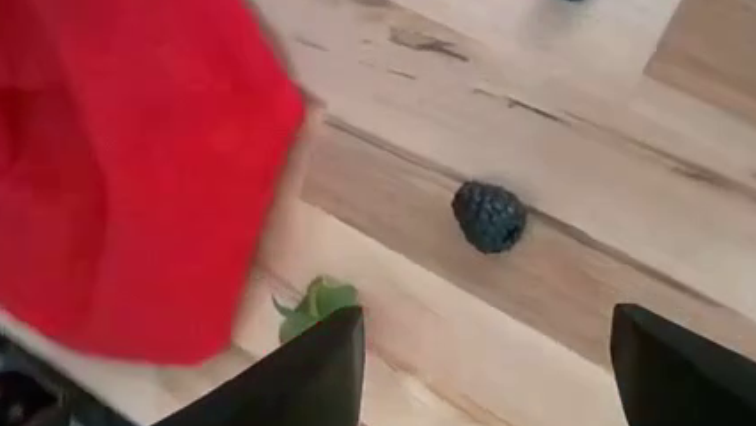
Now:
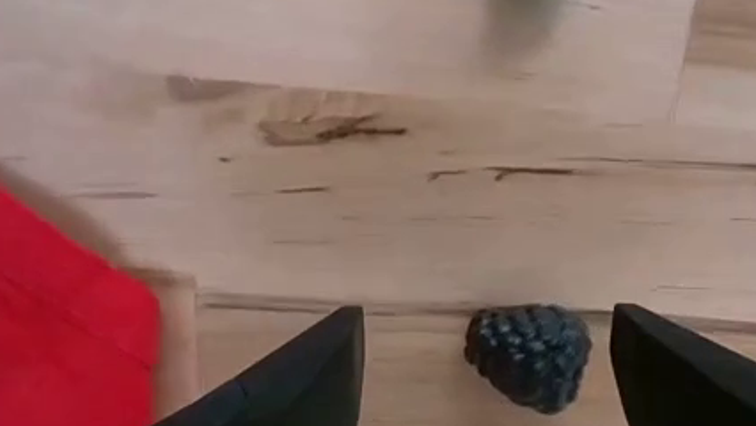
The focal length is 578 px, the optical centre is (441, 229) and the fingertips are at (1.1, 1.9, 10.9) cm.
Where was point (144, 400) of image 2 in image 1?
[277, 161]
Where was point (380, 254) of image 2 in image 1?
[429, 127]
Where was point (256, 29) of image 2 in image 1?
out of view
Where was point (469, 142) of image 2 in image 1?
[501, 78]
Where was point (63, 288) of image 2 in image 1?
[261, 80]
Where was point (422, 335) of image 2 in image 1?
[434, 186]
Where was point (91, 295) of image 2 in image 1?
[273, 90]
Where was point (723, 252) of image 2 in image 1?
[636, 207]
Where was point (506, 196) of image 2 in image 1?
[511, 118]
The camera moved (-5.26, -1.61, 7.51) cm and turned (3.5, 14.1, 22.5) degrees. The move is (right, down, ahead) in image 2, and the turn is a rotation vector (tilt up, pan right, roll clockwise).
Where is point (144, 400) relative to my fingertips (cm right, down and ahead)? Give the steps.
Match in image 1: (277, 161)
Lens distortion: small
With the camera's turn undone = (277, 161) rotated by (-3.5, -14.1, -22.5) degrees = (104, 295)
Parallax in y = 295 - 400 = -105 px
Pixels from centre = 295 - 229 = 66 px
Depth = (focal length * move down - pixels from centre * move ahead) / parallax = (578 * (-1.61) - 66 * 7.51) / (-105) = (-930.58 - 495.66) / (-105) = -1426.24 / (-105) = 13.6 cm
Right of the camera = (x - centre x) * depth / focal length = (144 - 441) * 13.6 / 578 = -7.0 cm
Down from the camera = (y - centre y) * depth / focal length = (400 - 229) * 13.6 / 578 = 4.0 cm
From the fingertips = (right, down, depth) - fingertips = (-7.0, 4.0, 13.6) - (1.1, 1.9, 10.9) = (-8.1, 2.1, 2.7) cm
Between the fingers? no
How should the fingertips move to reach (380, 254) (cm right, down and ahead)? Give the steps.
Match in image 1: (429, 127)
Lens distortion: small
With the camera's turn undone = (429, 127) rotated by (-3.5, -14.1, -22.5) degrees = (254, 200)
Parallax in x = 254 - 380 = -126 px
Pixels from centre = 254 - 441 = -187 px
Depth = (focal length * move right - pixels from centre * move ahead) / parallax = (578 * (-5.26) - (-187) * 7.51) / (-126) = (-3040.28 - (-1404.37)) / (-126) = -1635.91 / (-126) = 13.0 cm
Right of the camera = (x - centre x) * depth / focal length = (380 - 441) * 13.0 / 578 = -1.4 cm
Down from the camera = (y - centre y) * depth / focal length = (254 - 229) * 13.0 / 578 = 0.6 cm
From the fingertips = (right, down, depth) - fingertips = (-1.4, 0.6, 13.0) - (1.1, 1.9, 10.9) = (-2.5, -1.3, 2.1) cm
Between the fingers? no
